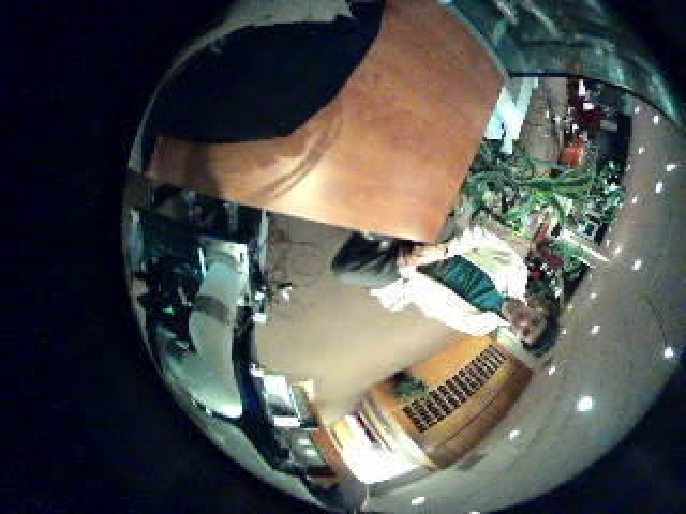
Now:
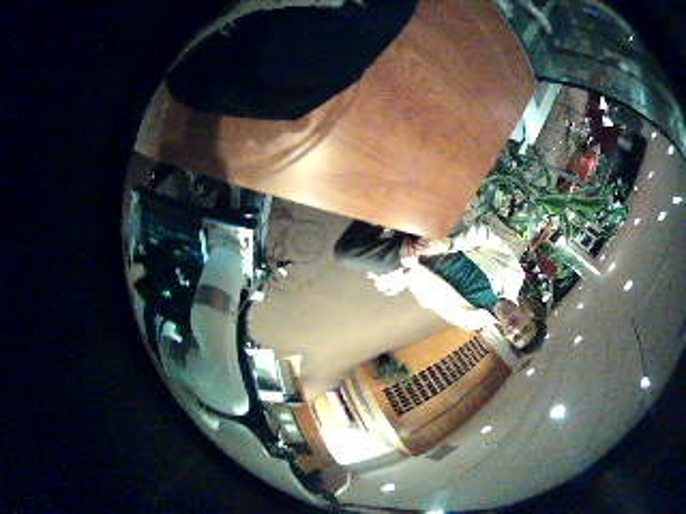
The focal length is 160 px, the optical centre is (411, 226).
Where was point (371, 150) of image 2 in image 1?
[347, 160]
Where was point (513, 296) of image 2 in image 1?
[519, 294]
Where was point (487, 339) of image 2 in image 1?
[504, 345]
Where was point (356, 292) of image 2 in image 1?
[362, 310]
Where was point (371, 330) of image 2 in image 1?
[383, 350]
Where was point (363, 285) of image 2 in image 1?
[367, 303]
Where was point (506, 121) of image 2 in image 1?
[478, 119]
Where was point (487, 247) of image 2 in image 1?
[485, 247]
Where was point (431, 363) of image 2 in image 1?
[450, 376]
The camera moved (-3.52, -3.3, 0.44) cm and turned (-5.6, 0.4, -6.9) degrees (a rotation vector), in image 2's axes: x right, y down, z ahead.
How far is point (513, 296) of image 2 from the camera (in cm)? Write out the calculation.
In image 1: (519, 294)
Lens distortion: too large to triangulate
Estimated depth ≈ 68.7 cm
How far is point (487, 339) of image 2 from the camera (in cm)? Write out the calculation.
In image 1: (504, 345)
Lens distortion: too large to triangulate
Estimated depth ≈ 453.0 cm
